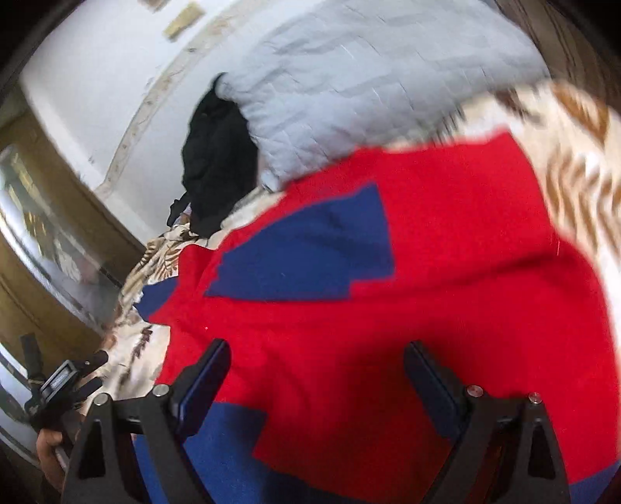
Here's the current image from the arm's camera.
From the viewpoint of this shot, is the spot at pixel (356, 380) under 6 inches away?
yes
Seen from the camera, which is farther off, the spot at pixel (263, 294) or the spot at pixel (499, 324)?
the spot at pixel (263, 294)
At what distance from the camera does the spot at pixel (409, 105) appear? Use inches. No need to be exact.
9 inches
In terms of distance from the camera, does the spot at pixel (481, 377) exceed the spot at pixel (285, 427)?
no
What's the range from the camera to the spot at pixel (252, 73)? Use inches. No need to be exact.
12 inches
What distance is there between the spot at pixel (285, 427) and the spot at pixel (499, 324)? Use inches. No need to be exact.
5 inches
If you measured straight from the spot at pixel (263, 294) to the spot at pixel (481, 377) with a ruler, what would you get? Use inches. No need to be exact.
7 inches
